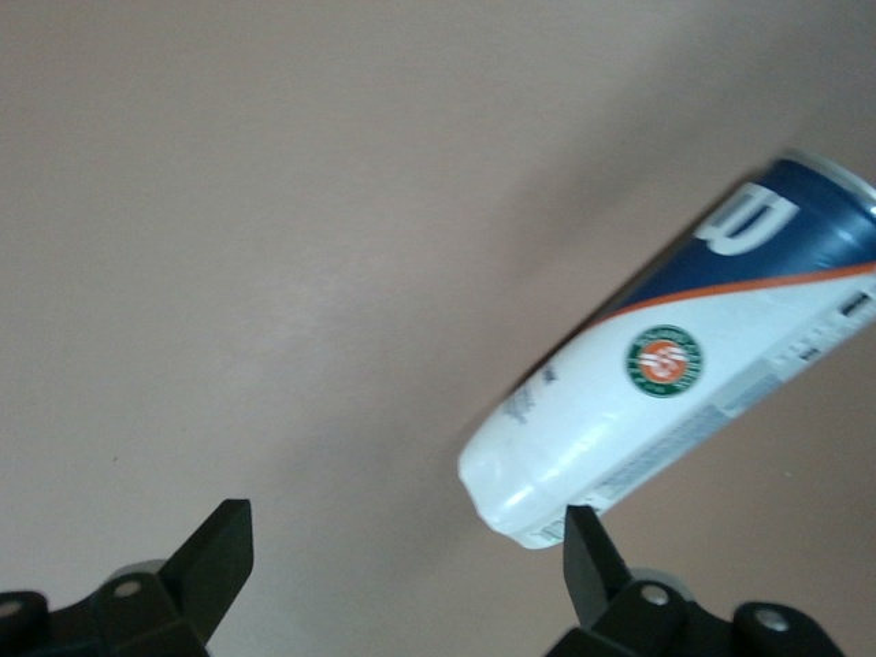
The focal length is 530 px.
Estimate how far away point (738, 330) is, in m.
0.20
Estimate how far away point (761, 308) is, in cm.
20.1
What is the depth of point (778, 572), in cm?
32.0
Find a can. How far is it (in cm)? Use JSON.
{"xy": [768, 286], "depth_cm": 19.9}
